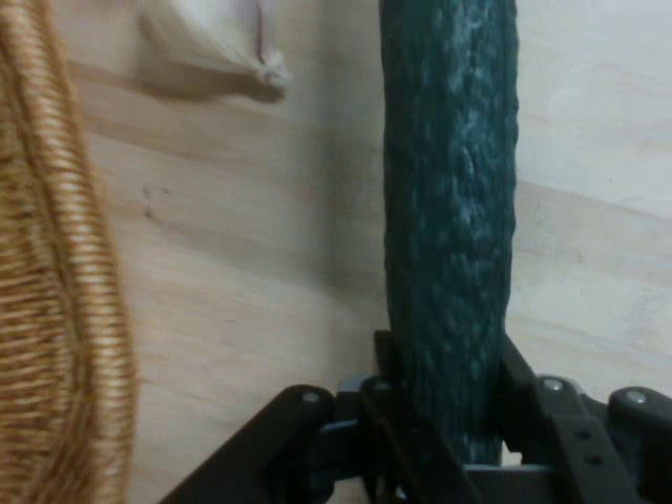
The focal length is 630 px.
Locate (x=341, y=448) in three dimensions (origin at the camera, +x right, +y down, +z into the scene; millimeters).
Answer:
(1, 42, 135)

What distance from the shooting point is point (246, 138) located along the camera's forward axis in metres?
0.242

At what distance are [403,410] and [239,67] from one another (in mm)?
145

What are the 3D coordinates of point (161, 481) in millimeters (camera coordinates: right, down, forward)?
(-68, 89, 249)

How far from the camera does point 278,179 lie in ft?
0.794

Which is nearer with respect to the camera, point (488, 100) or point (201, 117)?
point (488, 100)

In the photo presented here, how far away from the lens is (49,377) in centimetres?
24.2

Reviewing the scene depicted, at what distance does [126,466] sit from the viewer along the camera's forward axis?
6.96 inches

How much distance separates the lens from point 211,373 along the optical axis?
0.808ft

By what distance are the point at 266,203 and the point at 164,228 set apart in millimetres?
41

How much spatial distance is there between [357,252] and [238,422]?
0.080m

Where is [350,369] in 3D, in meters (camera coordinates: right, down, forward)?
(0.005, 0.045, 0.244)

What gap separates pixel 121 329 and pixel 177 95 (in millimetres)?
105

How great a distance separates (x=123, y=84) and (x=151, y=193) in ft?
0.140

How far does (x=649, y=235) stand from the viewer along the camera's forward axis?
237 millimetres

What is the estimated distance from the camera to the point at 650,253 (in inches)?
9.33

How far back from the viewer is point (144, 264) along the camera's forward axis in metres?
0.246

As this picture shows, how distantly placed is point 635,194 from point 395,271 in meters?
0.126

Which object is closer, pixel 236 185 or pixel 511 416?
pixel 511 416

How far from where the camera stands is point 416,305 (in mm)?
154
